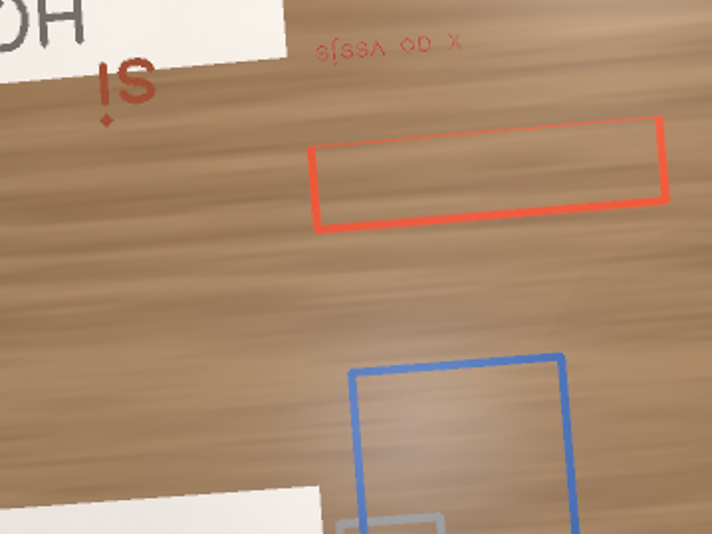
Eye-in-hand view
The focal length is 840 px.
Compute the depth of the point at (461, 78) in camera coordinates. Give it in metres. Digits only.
0.176
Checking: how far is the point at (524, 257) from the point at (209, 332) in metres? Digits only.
0.067
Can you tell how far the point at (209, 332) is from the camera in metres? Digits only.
0.177
